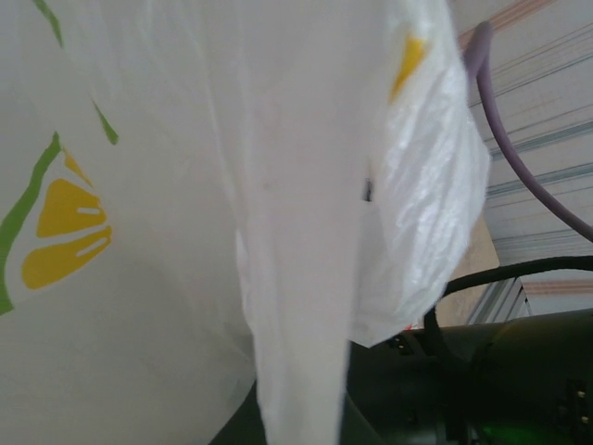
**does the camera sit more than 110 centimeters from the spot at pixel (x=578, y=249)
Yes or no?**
no

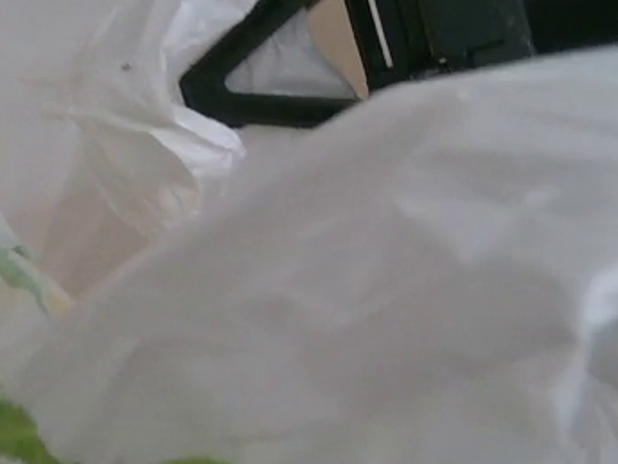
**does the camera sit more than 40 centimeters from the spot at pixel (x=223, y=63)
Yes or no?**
no

